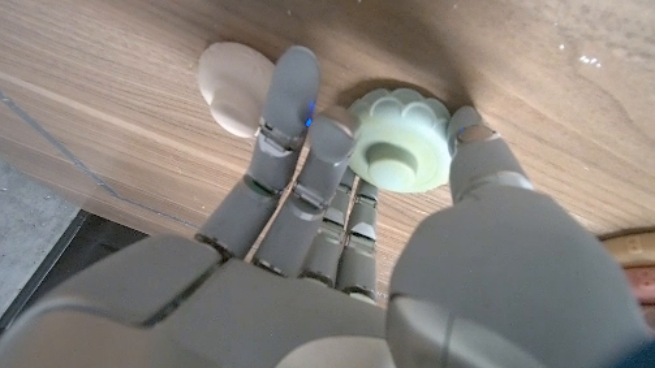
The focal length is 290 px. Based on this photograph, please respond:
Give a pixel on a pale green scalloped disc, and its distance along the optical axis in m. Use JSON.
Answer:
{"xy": [400, 144], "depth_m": 0.128}

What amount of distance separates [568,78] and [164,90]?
0.220 metres

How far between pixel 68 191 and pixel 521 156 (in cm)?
74.3

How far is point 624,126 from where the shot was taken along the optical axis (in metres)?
0.114

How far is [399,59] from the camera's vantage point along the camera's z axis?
125 millimetres

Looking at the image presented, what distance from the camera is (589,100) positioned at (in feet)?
0.364

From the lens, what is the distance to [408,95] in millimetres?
125

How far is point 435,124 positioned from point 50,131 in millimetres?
411

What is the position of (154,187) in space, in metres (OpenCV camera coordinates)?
(-0.221, 0.006, 0.385)

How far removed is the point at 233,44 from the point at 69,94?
19.5 centimetres

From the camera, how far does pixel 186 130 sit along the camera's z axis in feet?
0.775

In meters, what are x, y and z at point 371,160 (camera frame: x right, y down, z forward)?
(0.021, -0.010, 0.134)

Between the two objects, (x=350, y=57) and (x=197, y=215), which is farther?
(x=197, y=215)

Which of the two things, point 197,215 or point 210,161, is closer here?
point 210,161

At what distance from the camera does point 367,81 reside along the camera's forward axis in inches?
5.45

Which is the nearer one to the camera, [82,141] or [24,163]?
[82,141]

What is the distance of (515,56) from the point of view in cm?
10.9

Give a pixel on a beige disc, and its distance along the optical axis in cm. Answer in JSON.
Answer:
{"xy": [233, 89], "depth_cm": 14.5}

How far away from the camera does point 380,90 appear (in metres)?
0.129
